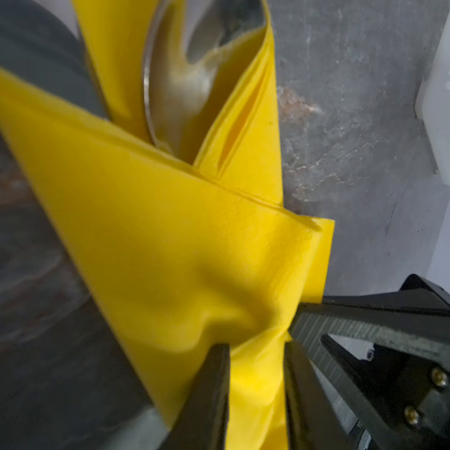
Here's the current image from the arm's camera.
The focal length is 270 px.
Measured along the approach axis, the fingertips are short of the utensils near (194, 72) by 1.6 centimeters.
Getting the TCP in line with the utensils near (194, 72) takes 1.3 centimeters to the left and 8.5 centimeters up.
